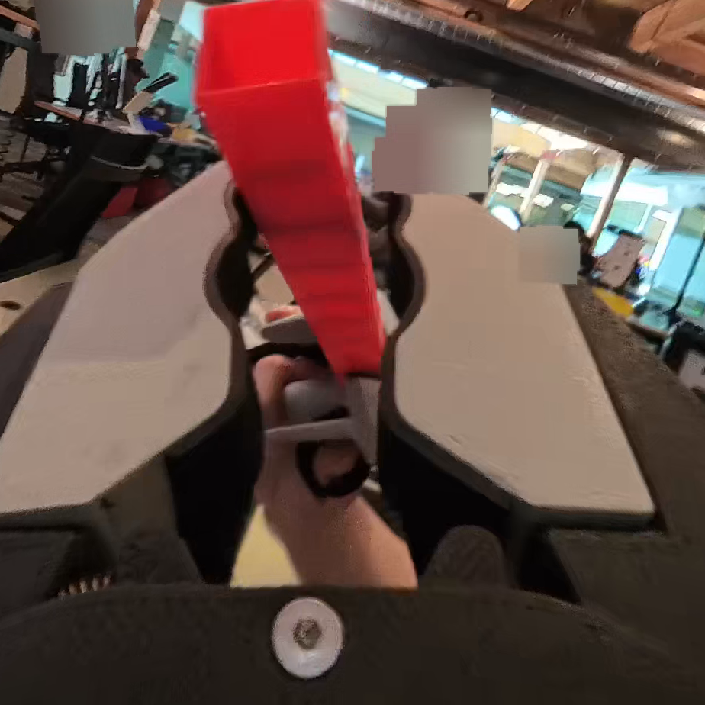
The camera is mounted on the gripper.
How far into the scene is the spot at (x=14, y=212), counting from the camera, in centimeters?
roughly 288.8 centimeters
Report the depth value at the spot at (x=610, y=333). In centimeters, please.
roughly 8.8 centimeters
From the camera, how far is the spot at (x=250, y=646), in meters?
roughly 0.056 meters
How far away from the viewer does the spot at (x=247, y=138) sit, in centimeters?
roughly 9.5 centimeters
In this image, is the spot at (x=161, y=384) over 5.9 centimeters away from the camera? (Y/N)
Y
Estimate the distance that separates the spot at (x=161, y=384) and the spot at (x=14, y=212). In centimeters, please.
roughly 334.8 centimeters
